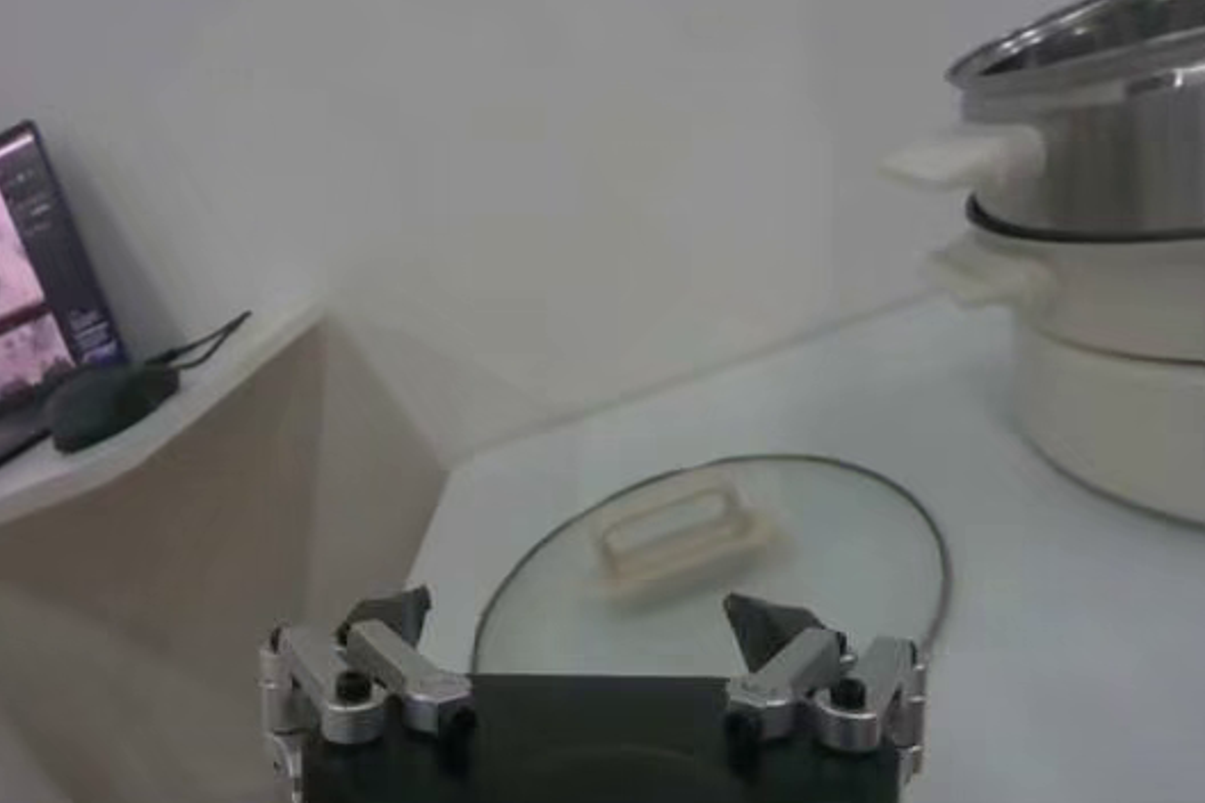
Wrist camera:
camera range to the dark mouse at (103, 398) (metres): 0.491
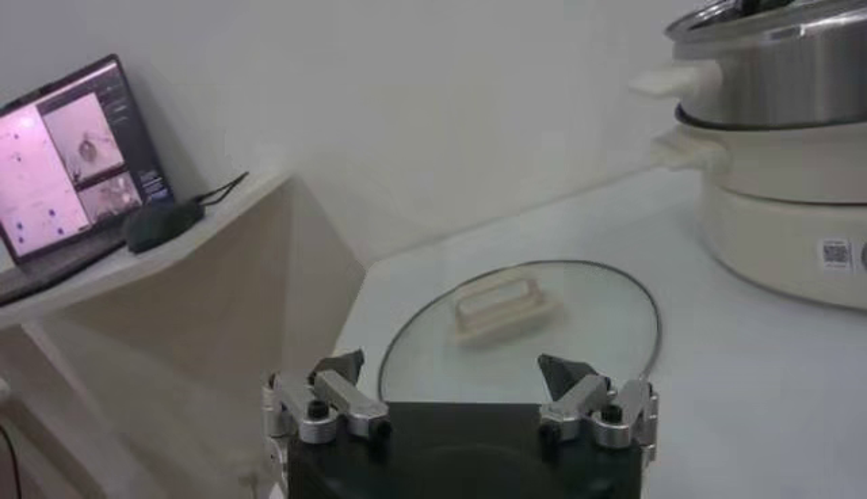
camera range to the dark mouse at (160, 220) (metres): 0.486
